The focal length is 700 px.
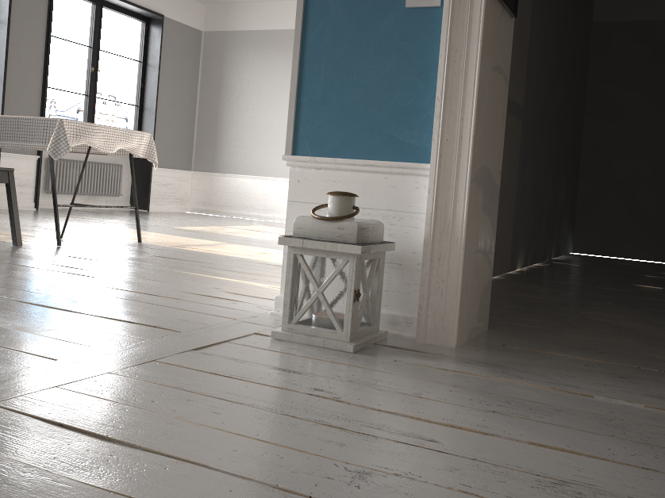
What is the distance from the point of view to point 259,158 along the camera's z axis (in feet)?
31.8

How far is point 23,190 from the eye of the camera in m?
7.71

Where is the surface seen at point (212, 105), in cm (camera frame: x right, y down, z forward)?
(-172, -205, 1003)

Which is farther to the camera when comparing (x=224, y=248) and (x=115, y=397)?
(x=224, y=248)

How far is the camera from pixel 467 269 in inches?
91.6

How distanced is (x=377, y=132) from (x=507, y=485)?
146cm

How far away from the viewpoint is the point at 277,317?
258 centimetres

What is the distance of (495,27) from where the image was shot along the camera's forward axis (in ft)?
7.70

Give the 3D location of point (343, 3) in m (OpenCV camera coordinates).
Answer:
(0.04, -0.88, 2.46)

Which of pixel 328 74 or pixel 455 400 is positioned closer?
pixel 455 400

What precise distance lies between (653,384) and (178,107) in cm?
870

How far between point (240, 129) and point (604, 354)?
26.4ft

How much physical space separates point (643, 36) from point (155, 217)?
5.85 meters

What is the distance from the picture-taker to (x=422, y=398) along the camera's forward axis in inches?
66.9

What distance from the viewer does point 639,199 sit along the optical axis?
24.7 feet

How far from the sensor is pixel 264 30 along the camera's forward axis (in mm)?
9593

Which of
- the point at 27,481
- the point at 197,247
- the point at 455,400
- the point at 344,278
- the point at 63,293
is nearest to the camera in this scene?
the point at 27,481

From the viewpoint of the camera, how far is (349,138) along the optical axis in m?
2.47

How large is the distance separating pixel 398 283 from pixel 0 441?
55.6 inches

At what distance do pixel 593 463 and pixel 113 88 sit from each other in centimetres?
5276

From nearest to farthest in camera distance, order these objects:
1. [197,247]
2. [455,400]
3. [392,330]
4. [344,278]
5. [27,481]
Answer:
[27,481] < [455,400] < [344,278] < [392,330] < [197,247]

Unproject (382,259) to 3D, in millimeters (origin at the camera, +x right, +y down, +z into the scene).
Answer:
(167, 35, 2320)

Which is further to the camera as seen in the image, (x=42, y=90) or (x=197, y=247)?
(x=42, y=90)
